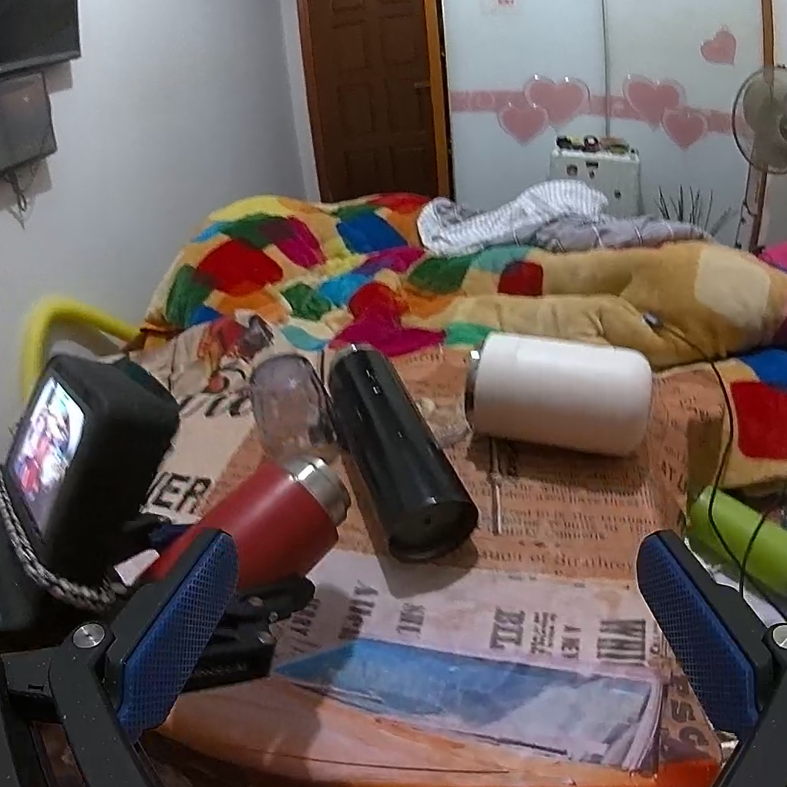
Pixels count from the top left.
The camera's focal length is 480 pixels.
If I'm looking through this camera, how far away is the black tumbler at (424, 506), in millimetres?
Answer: 282 millimetres
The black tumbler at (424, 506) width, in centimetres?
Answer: 6 centimetres
